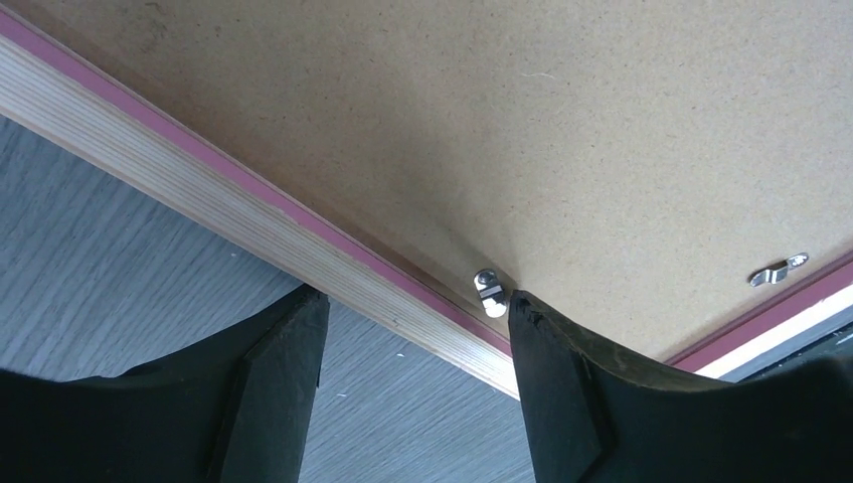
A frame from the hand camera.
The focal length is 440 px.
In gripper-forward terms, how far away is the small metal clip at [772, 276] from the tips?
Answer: 1.7 centimeters
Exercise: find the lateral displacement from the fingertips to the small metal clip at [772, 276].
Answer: 14.0 centimeters to the right
